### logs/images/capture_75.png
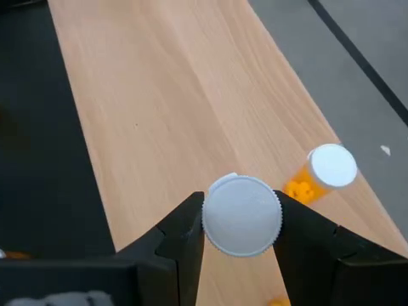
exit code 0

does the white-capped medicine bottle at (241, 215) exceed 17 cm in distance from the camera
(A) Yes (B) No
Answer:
B
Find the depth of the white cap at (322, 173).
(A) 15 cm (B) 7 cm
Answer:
A
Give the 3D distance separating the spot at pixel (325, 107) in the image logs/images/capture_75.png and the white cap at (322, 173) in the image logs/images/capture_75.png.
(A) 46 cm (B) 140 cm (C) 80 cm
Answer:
B
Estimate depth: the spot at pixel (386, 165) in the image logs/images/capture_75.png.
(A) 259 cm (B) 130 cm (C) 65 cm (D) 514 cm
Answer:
B
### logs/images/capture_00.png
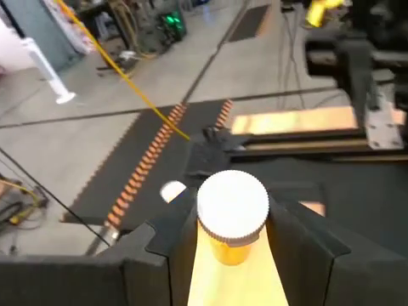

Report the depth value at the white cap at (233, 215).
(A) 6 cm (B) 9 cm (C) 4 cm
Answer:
B
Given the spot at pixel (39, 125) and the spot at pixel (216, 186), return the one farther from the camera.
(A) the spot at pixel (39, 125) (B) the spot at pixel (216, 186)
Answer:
A
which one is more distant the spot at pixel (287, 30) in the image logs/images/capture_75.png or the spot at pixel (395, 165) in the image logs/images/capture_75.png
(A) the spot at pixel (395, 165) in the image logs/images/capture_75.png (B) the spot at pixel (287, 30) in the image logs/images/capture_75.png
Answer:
B
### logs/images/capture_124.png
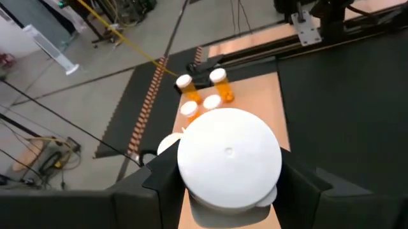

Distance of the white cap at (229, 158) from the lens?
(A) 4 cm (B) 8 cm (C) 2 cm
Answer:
B
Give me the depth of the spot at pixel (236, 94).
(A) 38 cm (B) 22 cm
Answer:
A
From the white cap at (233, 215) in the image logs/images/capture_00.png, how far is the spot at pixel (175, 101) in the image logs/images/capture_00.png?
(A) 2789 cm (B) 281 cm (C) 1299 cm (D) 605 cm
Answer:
B
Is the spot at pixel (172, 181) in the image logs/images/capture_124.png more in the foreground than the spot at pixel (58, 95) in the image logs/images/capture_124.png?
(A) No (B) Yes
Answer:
B
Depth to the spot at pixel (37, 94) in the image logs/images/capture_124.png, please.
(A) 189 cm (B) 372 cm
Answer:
B
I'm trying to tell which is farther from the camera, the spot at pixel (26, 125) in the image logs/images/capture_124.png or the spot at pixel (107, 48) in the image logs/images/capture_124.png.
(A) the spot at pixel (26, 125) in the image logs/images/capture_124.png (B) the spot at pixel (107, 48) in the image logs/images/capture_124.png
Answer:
B
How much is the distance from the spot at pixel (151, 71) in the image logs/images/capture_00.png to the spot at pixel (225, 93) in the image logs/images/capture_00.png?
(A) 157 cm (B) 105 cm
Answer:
A
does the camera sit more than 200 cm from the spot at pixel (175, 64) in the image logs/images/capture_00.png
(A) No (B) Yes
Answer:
B
